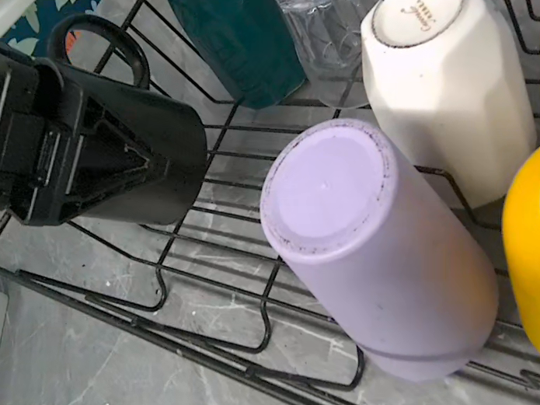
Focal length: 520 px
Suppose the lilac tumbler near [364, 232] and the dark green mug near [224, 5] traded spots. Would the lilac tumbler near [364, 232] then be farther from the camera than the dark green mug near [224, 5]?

yes

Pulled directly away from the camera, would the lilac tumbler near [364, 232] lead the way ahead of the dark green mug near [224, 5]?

no

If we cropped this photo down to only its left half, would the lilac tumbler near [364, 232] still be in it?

no

